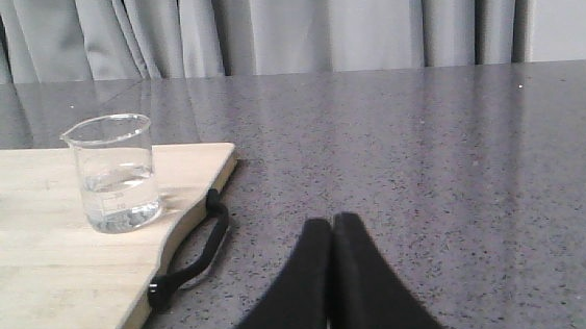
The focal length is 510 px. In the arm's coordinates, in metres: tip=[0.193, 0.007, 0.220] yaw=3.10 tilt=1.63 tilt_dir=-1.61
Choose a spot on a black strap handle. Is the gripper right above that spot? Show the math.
Black strap handle: pixel (211, 245)
Spot straight below the gripper: below the picture
Error right in the picture ≈ -0.084 m
Error up in the picture ≈ 0.164 m
Picture right, in the arm's axes = (cos(yaw), sin(yaw)) = (cos(3.10), sin(3.10)) = (-0.999, 0.042)
Picture up, in the arm's axes = (-sin(yaw), cos(yaw)) = (-0.042, -0.999)
Move = error right · picture right + error up · picture up = -0.084 · (-0.999, 0.042) + 0.164 · (-0.042, -0.999) = (0.077, -0.167) m
Goal = tip + move = (0.193, 0.007) + (0.077, -0.167) = (0.270, -0.160) m
Distance to move = √(0.077² + (-0.167)²) = 0.184 m
Lined up (within 0.02 m)? 0.184 ≥ 0.02, so no
